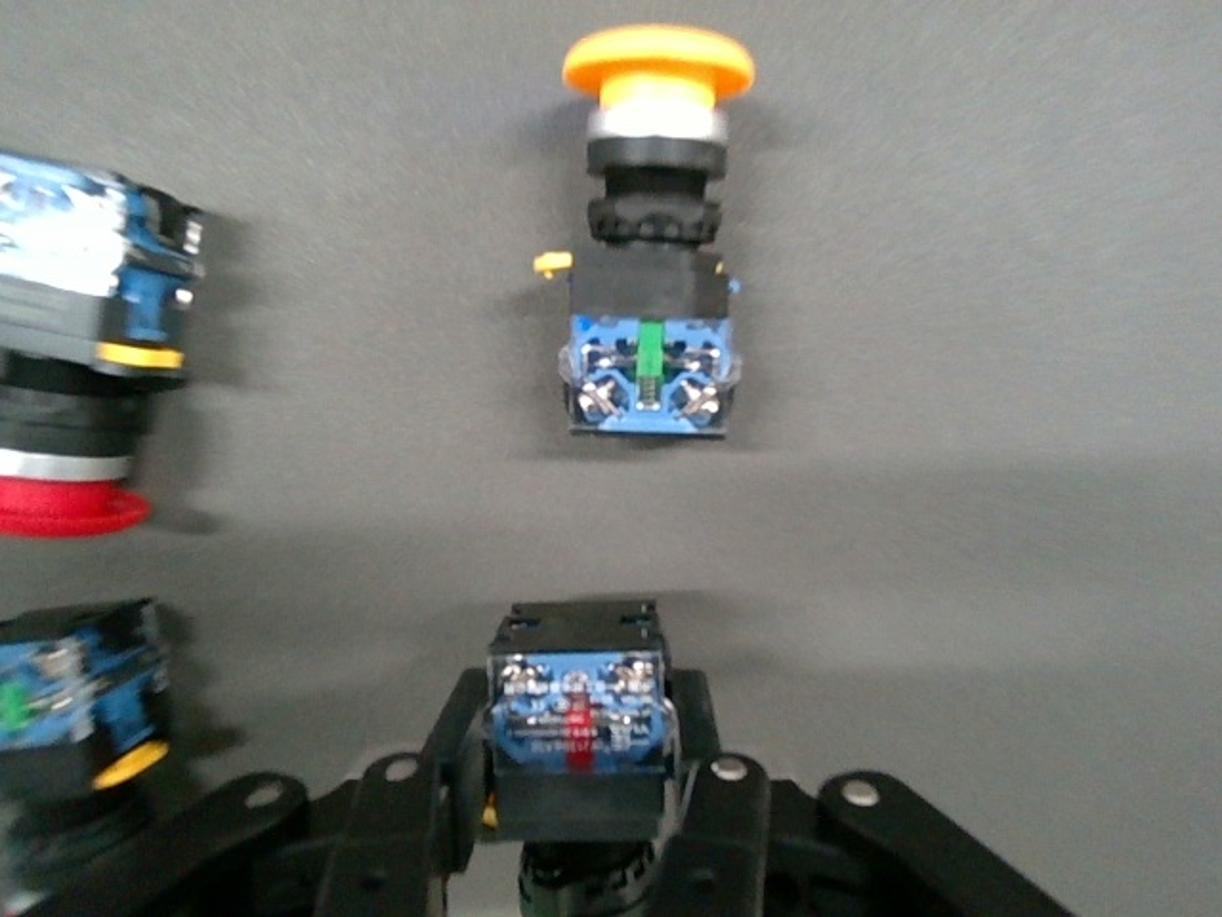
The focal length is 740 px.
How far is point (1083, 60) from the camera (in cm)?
16.5
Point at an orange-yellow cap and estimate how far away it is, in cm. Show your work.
Location: (631, 62)
Opposite edges: (564, 64), (753, 67)
Size in the image = sqrt((753 - 564)^2 + (67 - 64)^2) = 189 px
True size ≈ 3.7 cm
Distance from the camera = focal length * true size / size in the image = 740 * 3.7 / 189 = 14.5 cm
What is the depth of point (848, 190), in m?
0.171
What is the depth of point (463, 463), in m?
0.181
